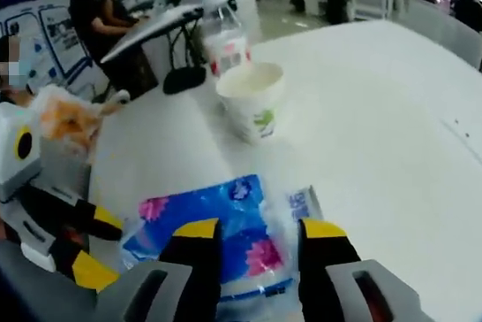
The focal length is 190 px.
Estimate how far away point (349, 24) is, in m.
0.531
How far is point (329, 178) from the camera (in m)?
0.179
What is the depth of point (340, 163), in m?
0.188
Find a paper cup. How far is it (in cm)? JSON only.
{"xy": [255, 97], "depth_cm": 16.8}
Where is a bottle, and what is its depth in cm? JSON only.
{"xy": [225, 43], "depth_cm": 19.5}
